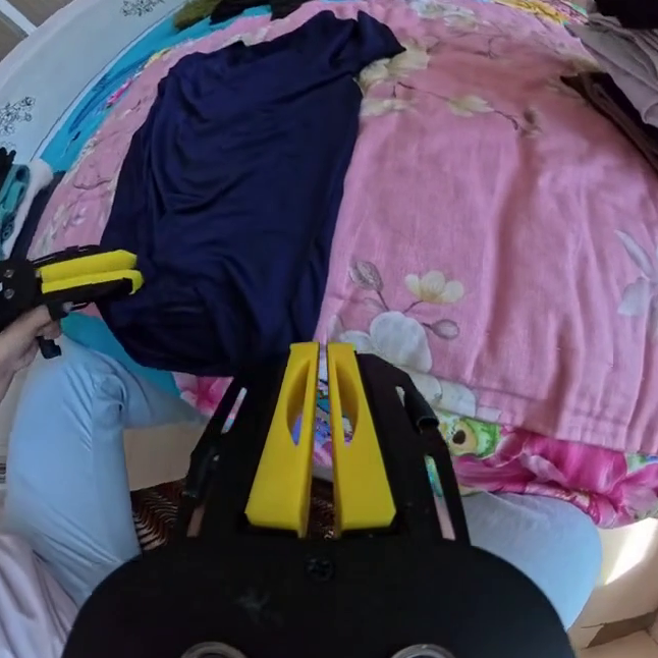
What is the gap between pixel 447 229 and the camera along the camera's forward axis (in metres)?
0.200

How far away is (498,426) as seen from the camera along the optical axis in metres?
0.180

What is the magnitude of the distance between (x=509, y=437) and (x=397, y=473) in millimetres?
168

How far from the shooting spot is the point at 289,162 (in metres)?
0.250

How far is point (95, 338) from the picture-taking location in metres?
0.323

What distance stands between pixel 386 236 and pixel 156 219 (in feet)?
0.835

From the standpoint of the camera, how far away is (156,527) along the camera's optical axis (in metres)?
0.284

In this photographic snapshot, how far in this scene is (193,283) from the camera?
0.233m

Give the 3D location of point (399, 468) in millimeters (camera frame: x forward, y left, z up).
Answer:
(68, -19, -36)

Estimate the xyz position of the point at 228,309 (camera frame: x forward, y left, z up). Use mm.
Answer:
(223, 81, 17)

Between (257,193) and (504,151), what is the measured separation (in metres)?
0.232

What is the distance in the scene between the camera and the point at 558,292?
6.55 inches

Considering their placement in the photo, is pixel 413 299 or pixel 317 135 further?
pixel 317 135

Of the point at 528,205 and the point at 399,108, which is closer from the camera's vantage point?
the point at 528,205

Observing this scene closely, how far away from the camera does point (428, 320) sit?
0.190 meters

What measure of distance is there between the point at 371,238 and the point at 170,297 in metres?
0.177

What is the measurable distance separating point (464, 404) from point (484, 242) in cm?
11.9

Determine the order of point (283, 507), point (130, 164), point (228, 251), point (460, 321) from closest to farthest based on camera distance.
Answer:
point (283, 507)
point (460, 321)
point (228, 251)
point (130, 164)

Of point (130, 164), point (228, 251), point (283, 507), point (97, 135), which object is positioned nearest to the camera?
point (283, 507)

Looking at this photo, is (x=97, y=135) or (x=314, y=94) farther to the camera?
(x=97, y=135)

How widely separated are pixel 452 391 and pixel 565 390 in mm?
82

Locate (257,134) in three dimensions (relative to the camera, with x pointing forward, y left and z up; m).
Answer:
(0.277, 0.078, 0.220)

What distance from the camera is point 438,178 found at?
0.210 metres
